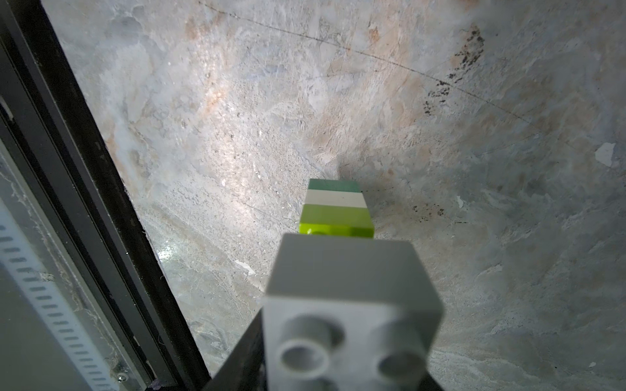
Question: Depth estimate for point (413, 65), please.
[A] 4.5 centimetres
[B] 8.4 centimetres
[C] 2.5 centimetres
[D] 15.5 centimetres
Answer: [D] 15.5 centimetres

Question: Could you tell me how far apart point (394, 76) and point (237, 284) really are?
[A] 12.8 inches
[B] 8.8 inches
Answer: [B] 8.8 inches

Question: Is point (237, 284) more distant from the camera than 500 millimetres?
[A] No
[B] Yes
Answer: [A] No

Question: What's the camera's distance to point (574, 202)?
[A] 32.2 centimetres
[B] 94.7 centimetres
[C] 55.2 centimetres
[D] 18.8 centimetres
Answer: [D] 18.8 centimetres

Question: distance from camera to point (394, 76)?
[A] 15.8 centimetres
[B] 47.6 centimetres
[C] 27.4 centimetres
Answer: [A] 15.8 centimetres

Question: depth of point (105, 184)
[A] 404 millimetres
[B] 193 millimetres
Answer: [B] 193 millimetres

